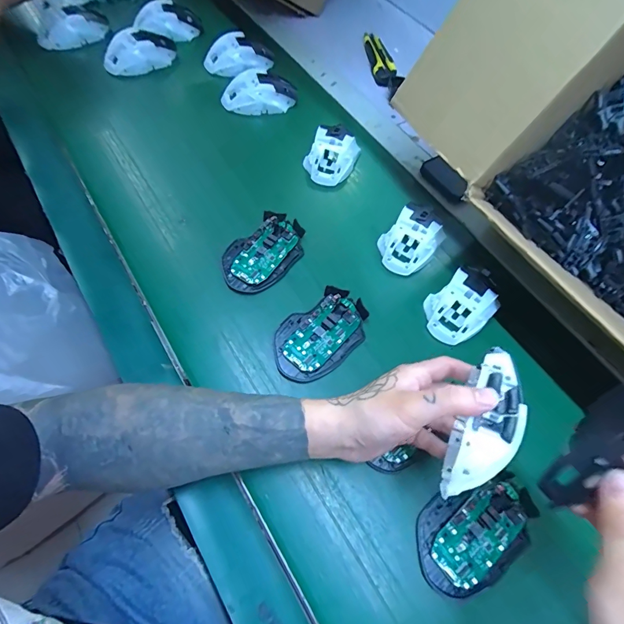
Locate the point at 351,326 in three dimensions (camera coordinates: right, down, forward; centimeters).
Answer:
(4.4, 1.6, 40.6)

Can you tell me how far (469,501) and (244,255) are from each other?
34.1 centimetres

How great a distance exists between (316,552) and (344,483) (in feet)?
0.198

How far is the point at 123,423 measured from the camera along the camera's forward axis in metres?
0.277

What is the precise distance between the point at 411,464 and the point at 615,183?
334 millimetres

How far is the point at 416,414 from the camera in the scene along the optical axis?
0.256m

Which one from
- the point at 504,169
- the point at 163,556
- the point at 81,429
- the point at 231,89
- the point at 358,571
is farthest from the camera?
the point at 231,89

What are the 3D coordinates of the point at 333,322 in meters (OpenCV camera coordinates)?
(0.024, 0.012, 0.404)

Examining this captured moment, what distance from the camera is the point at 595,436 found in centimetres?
23.2

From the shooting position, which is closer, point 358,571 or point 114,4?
point 358,571

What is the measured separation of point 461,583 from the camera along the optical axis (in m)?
0.299

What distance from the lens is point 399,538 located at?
0.322m

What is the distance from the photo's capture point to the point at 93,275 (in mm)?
433

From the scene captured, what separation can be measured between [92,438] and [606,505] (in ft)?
1.125

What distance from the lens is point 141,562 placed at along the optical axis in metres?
0.407

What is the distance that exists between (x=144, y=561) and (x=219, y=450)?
242mm

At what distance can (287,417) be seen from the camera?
0.944 ft

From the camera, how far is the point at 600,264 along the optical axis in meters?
0.373

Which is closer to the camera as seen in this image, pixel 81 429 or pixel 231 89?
pixel 81 429

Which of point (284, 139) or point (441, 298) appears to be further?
point (284, 139)

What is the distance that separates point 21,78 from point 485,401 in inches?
30.58

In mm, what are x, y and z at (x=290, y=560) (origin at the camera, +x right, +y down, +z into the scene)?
(-18, 214, 313)

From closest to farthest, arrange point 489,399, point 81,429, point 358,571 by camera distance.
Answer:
1. point 489,399
2. point 81,429
3. point 358,571
